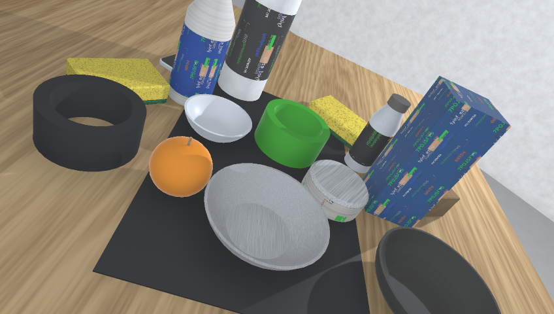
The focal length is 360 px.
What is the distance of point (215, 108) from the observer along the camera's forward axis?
19.97 inches

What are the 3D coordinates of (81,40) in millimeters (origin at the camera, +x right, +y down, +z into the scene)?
(-289, -172, 530)

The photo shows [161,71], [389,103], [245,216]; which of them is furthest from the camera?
[161,71]

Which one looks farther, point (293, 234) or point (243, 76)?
point (243, 76)

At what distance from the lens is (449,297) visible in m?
0.419

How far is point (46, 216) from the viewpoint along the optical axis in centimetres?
30.6

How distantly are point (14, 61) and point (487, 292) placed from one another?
0.620 meters

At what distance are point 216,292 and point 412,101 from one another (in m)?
0.789

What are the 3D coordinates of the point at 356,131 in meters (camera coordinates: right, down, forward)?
(0.134, -0.042, 0.603)

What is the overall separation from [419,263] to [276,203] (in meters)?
0.193

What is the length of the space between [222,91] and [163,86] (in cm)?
12.3

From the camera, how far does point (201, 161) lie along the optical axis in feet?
1.156

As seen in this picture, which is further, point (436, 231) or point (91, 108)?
point (436, 231)

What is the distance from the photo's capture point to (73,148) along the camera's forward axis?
336mm

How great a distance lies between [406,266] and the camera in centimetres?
43.3

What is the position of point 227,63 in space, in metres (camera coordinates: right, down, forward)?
(-0.078, -0.148, 0.564)

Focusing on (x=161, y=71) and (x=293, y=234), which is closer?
(x=293, y=234)

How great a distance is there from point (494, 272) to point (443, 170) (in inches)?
7.59

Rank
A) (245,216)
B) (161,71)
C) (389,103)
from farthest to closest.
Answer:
(161,71)
(389,103)
(245,216)

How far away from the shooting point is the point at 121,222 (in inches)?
12.92

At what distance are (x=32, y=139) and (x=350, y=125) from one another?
0.451 metres

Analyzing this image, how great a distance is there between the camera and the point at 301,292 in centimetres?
34.9

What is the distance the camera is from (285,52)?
2.737 feet
